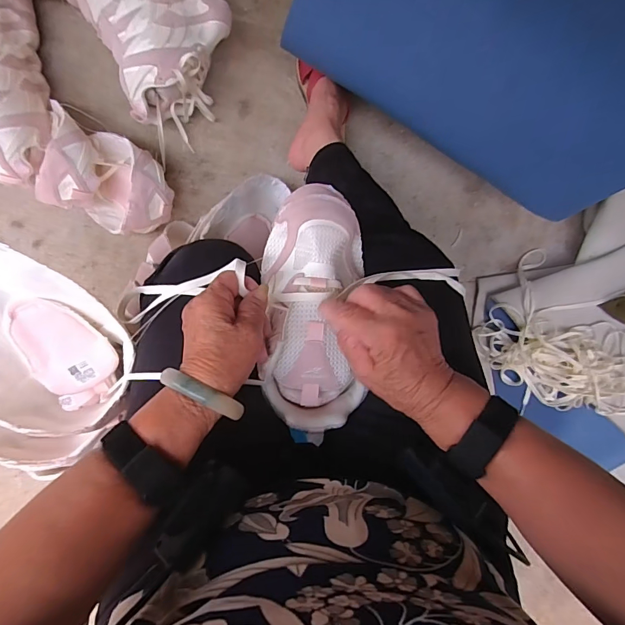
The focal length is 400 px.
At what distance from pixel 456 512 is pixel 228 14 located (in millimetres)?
771

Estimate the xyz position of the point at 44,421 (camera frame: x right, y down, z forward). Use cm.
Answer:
(-27.4, 11.1, 40.9)

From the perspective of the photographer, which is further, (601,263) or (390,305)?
(601,263)

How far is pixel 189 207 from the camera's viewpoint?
75.3 cm

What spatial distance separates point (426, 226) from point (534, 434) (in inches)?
22.43

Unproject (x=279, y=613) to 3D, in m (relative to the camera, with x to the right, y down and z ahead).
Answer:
(-0.017, 0.153, 0.203)

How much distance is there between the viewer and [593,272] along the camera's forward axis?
2.475ft

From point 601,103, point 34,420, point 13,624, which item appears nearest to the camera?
point 13,624

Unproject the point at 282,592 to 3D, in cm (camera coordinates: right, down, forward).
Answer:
(-1.7, 15.7, 22.4)

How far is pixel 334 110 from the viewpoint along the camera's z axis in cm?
65.0

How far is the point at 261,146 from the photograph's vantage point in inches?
29.41

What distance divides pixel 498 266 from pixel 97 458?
757mm

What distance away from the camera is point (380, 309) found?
316mm

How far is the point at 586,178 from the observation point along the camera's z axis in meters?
0.59

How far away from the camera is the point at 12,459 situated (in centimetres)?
43.5

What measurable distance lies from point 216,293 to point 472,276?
2.038 ft

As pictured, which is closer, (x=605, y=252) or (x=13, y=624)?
(x=13, y=624)

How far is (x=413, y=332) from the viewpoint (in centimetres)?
30.3

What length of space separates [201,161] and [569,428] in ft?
2.81

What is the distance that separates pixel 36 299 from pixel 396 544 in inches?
15.43

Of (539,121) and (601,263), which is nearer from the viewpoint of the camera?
(539,121)

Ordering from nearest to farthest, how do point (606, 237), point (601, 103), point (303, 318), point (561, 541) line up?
point (561, 541) → point (303, 318) → point (601, 103) → point (606, 237)

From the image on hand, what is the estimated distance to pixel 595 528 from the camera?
0.24m
